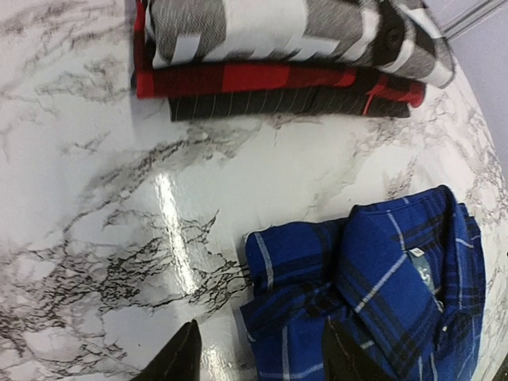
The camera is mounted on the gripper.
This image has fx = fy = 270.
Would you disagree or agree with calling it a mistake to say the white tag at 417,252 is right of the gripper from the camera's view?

disagree

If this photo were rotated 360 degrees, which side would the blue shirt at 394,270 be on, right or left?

right

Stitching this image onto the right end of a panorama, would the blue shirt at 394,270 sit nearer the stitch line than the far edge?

no

